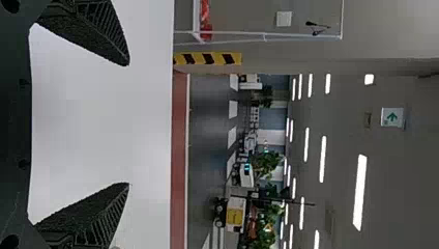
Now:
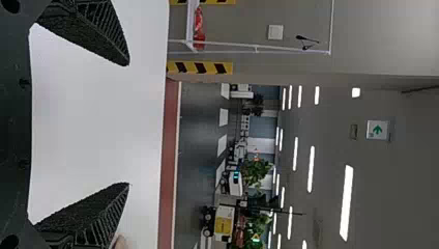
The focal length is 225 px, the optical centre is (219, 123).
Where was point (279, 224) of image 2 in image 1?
[291, 215]
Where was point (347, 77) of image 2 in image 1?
[359, 63]
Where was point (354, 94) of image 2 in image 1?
[367, 82]
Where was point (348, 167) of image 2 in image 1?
[361, 157]
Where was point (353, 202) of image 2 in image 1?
[367, 192]
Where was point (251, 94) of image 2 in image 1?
[259, 85]
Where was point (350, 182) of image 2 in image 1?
[363, 171]
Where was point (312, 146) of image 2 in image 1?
[323, 136]
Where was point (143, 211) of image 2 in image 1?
[154, 196]
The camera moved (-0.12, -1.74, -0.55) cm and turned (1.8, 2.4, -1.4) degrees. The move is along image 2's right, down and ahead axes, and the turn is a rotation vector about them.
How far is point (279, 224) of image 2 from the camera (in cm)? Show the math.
Match in image 1: (291, 215)
Lens distortion: small
Corrected for the turn = (291, 215) rotated by (-1.8, -2.4, 1.4) degrees = (279, 224)
Parallax in x = 279 - 279 = 0 px, too small to triangulate
Depth by eye ≈ 978.2 cm
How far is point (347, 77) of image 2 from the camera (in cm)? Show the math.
Match in image 1: (359, 63)
Lens distortion: small
Corrected for the turn = (359, 63) rotated by (-1.8, -2.4, 1.4) degrees = (347, 75)
Parallax in y = 75 - 77 = -2 px, too small to triangulate
Depth by eye ≈ 202.9 cm
